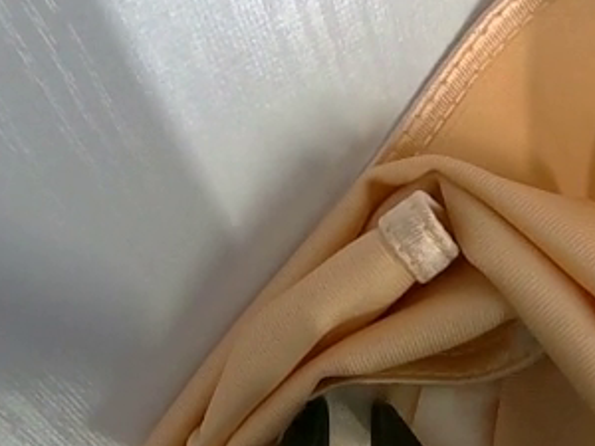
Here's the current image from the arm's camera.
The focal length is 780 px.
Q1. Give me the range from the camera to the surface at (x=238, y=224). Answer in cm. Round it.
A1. 12 centimetres

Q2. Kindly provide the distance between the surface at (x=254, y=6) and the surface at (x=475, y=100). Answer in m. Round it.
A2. 0.04 metres

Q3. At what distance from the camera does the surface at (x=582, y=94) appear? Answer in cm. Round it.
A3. 12 centimetres

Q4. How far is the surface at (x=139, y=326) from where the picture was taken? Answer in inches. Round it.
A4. 5 inches

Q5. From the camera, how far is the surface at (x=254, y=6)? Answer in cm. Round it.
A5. 11 centimetres

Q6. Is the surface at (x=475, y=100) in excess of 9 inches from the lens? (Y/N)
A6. N

